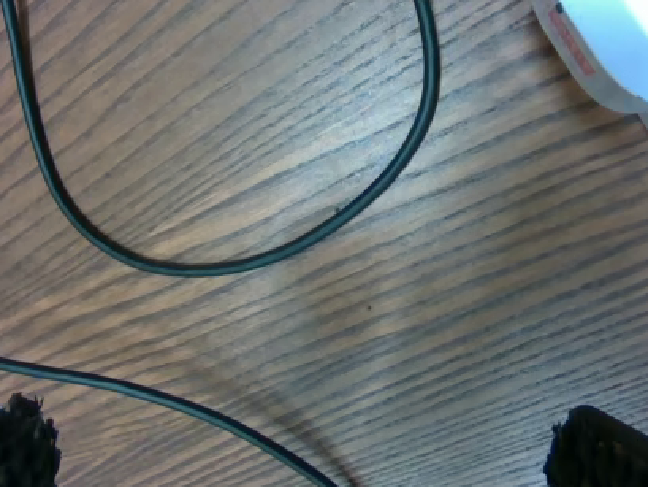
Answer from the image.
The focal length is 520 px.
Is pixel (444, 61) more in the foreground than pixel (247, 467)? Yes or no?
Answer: Yes
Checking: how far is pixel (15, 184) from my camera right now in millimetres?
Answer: About 208mm
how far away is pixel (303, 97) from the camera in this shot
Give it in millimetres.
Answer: About 175mm
